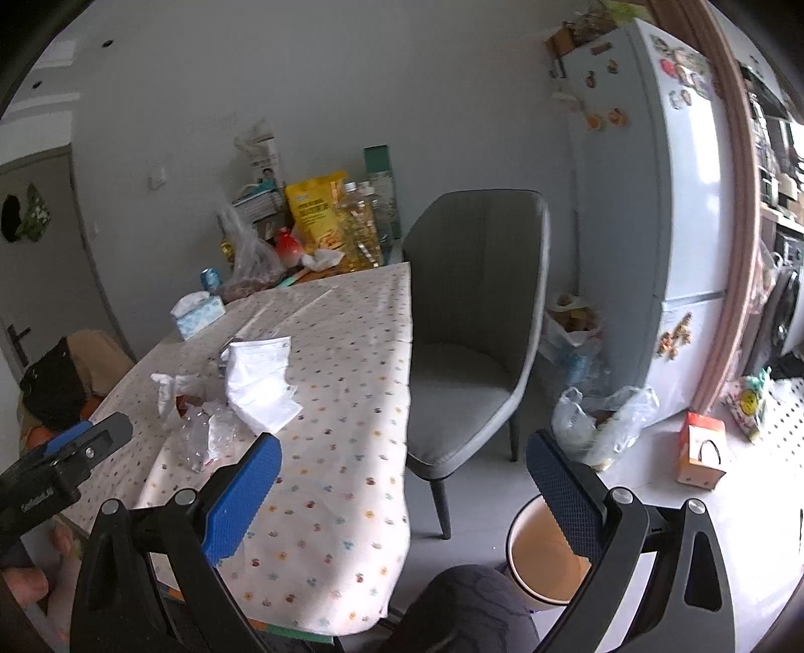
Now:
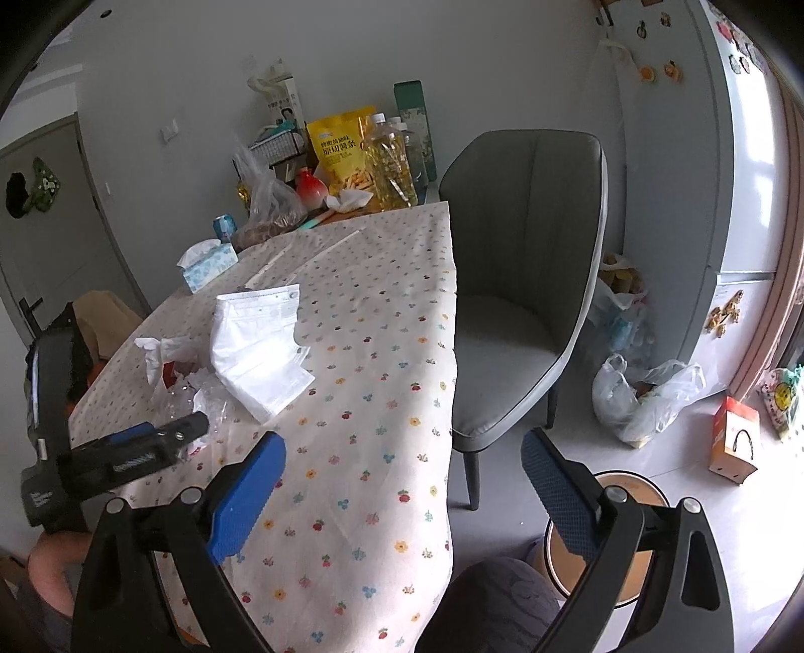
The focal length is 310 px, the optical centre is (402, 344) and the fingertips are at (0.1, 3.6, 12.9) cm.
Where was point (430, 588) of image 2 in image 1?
[393, 548]
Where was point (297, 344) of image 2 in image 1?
[287, 384]
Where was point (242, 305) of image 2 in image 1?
[248, 351]
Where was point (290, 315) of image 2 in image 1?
[283, 360]
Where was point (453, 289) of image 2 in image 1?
[408, 339]
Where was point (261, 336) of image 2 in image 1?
[261, 375]
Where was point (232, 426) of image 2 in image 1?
[238, 444]
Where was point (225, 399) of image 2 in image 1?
[234, 423]
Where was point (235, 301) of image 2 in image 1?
[243, 347]
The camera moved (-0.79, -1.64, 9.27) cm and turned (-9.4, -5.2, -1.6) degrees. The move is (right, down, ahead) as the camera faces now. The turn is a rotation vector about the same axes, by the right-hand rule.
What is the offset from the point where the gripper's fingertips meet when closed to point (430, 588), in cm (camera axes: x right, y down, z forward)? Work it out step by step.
Same point in image 1: (393, 548)
Lens distortion: too large to triangulate
Depth ≈ 13.9 cm
Right of the camera ≈ 1.7 cm
Down from the camera ≈ 14.3 cm
From the fingertips = (right, down, depth) − fingertips = (1.7, 14.3, 13.9) − (0.1, 3.6, 12.9) = (1.6, 10.7, 1.0) cm
Between the fingers? no
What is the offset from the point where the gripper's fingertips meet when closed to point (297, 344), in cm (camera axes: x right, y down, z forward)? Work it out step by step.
Same point in image 1: (287, 384)
Lens distortion: too large to triangulate
Depth ≈ 30.4 cm
Right of the camera ≈ -10.7 cm
Down from the camera ≈ 0.0 cm
From the fingertips = (right, down, depth) − fingertips = (-10.7, 0.0, 30.4) − (0.1, 3.6, 12.9) = (-10.8, -3.6, 17.5) cm
Between the fingers? no
